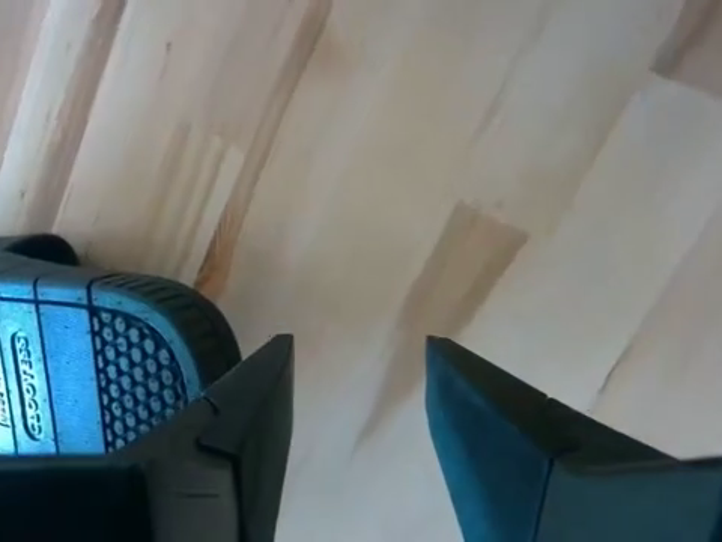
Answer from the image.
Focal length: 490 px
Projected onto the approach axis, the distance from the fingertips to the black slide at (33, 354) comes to 5.5 centimetres.
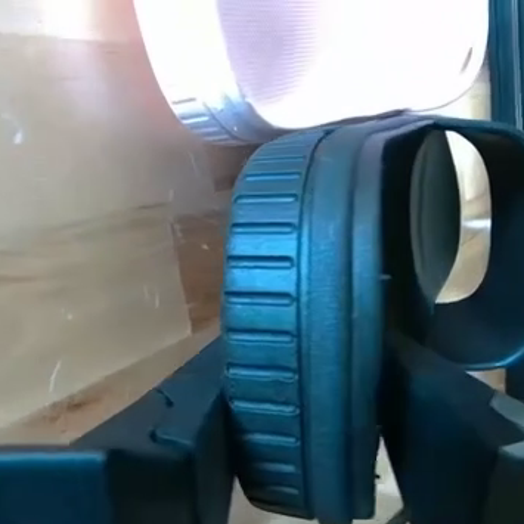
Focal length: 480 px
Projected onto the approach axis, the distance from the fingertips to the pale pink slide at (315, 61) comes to 8.7 centimetres.
